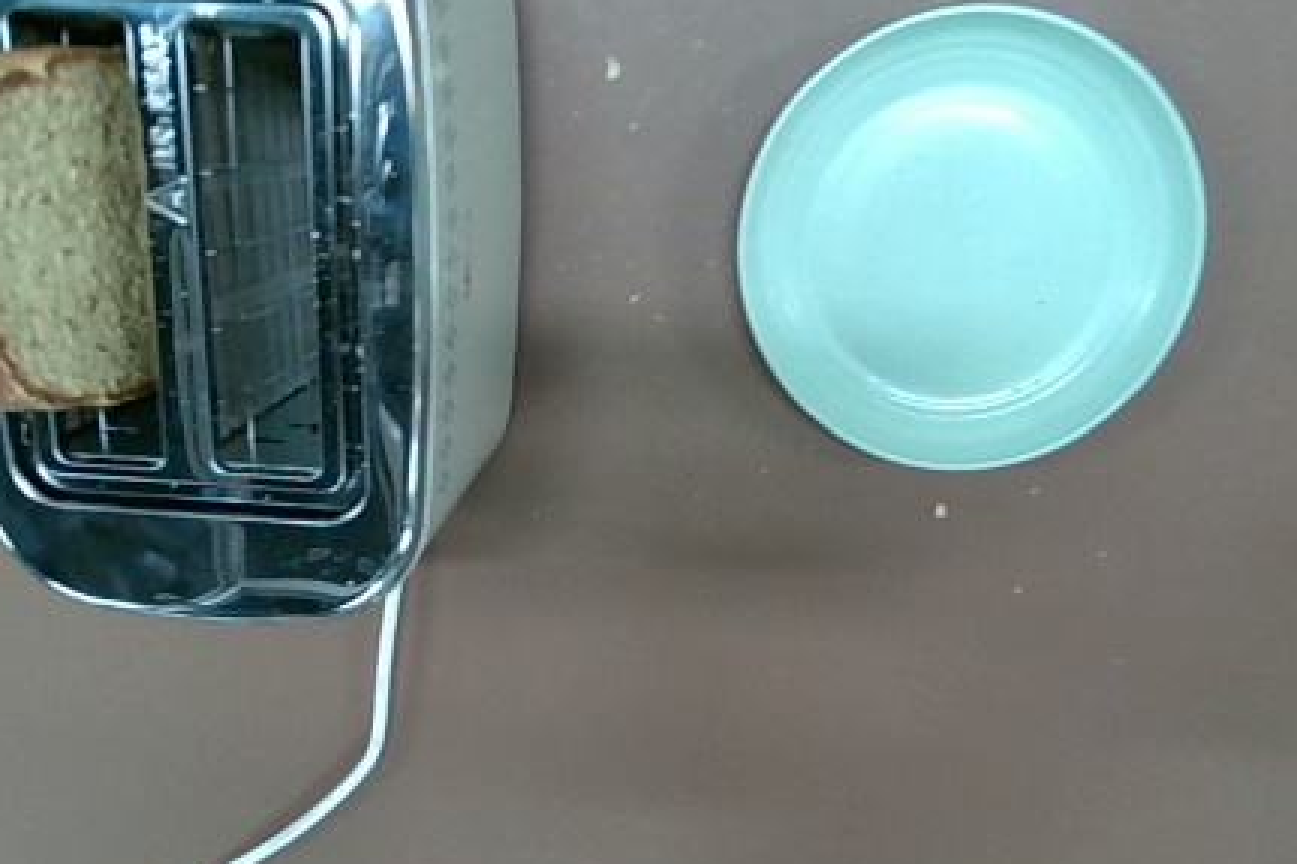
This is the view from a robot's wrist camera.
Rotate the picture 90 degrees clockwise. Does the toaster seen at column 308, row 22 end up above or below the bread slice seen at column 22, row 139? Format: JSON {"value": "below"}
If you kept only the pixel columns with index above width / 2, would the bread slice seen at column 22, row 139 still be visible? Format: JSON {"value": "no"}
